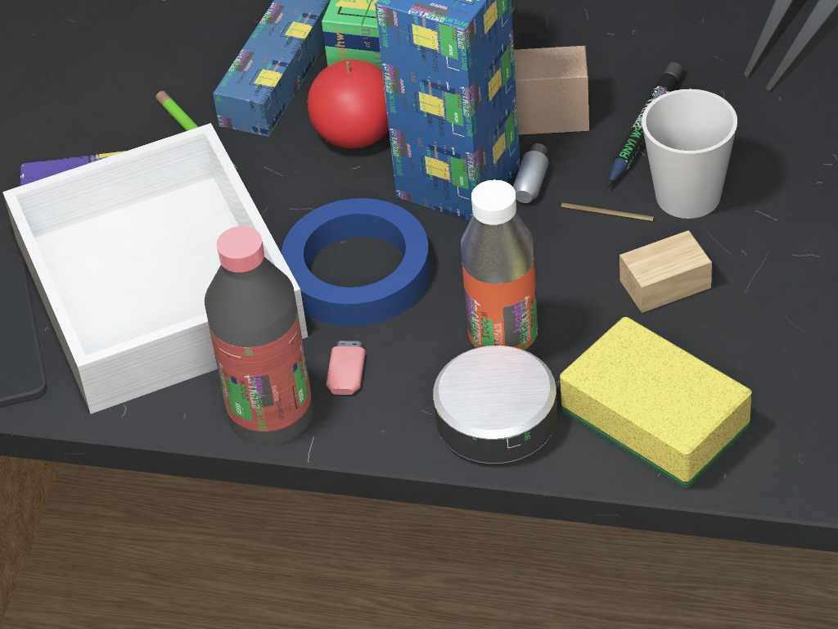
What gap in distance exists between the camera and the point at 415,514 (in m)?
2.55

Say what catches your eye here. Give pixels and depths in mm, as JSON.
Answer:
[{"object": "plug", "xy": [531, 174], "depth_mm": 1765}, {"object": "bottle", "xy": [499, 271], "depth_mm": 1585}]

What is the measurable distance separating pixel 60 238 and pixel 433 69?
328mm

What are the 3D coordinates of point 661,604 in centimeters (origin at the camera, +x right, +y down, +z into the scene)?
(25.5, 30.5, 244.8)

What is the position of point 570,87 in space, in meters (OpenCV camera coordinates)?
(0.117, -0.175, 1.788)

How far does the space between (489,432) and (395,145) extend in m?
0.27

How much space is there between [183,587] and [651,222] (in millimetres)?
945

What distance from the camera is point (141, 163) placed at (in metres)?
1.77

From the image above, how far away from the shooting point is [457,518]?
100.25 inches

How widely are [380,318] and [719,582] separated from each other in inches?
34.86

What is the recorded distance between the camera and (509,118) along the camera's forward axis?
1748mm

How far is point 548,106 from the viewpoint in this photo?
180.2 cm

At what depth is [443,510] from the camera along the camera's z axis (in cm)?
255.5

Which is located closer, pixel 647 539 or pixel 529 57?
pixel 529 57

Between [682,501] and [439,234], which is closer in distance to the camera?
[682,501]

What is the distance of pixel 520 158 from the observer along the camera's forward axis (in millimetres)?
1806

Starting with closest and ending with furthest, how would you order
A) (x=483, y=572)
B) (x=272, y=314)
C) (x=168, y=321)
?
1. (x=272, y=314)
2. (x=168, y=321)
3. (x=483, y=572)

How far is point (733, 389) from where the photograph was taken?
5.183 ft
